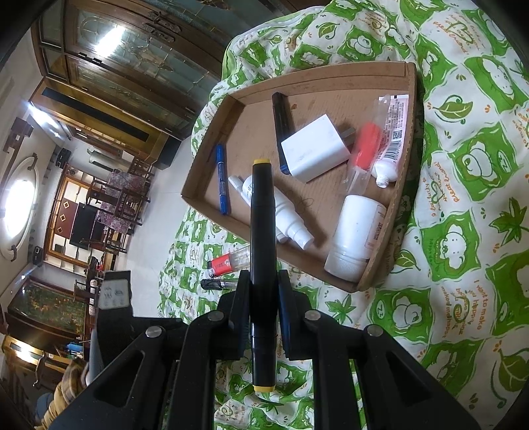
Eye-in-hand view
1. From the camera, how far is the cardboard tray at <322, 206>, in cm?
Around 18.0 cm.
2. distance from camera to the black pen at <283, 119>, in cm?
Around 23.2 cm.
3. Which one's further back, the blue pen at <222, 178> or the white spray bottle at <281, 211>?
The blue pen.
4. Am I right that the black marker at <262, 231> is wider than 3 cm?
No.
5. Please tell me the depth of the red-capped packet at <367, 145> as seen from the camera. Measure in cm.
Around 14.2 cm.
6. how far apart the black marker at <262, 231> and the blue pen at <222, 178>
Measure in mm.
Around 203 mm.
